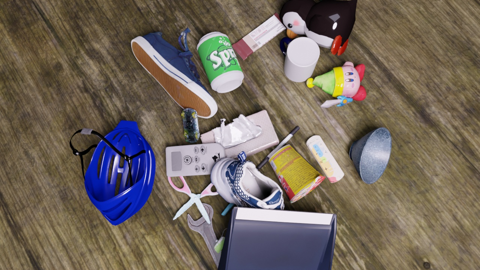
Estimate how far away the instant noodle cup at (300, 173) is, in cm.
81.5
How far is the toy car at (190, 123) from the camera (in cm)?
87.0
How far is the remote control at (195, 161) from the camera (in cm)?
82.9
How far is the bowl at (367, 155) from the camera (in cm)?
82.0
